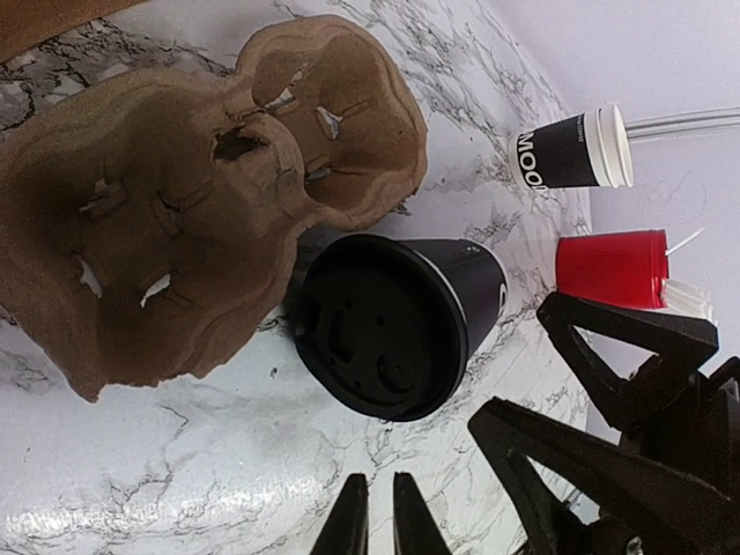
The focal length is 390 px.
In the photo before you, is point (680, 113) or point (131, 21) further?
point (680, 113)

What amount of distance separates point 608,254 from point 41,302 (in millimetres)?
541

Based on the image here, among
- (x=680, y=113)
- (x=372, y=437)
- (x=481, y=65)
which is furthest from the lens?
(x=680, y=113)

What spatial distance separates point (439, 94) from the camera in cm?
30.8

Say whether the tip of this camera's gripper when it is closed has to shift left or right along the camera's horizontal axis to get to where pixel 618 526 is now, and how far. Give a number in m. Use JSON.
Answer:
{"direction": "right", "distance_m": 0.071}

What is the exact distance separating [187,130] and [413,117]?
0.127 m

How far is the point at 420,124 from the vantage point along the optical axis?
0.688 ft

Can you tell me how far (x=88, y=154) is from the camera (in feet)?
0.327

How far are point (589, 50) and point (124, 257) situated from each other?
664 millimetres

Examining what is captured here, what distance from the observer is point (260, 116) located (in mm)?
139

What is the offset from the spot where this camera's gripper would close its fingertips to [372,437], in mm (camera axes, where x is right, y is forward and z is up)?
(-4, 146, -45)

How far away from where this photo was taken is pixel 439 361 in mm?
159

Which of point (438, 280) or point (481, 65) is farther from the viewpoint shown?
point (481, 65)

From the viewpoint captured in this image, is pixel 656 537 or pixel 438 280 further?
pixel 438 280

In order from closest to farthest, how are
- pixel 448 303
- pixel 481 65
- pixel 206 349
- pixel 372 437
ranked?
pixel 206 349 < pixel 448 303 < pixel 372 437 < pixel 481 65

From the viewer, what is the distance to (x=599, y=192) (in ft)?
2.400

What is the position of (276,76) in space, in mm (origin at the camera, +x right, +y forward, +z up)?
(-48, 165, 100)

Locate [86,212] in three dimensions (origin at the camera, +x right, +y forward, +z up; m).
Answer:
(-0.115, 0.123, 0.029)

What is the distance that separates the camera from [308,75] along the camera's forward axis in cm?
19.1

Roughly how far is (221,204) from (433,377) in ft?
0.363

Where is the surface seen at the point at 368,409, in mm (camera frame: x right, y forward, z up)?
(-4, 179, -59)

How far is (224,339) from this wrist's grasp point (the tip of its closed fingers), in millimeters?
72

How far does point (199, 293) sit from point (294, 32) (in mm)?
122

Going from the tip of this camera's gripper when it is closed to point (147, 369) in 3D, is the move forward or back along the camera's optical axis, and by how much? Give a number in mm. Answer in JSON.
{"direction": "forward", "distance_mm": 20}

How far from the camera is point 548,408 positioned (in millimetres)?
475

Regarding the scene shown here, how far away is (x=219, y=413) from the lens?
167 mm
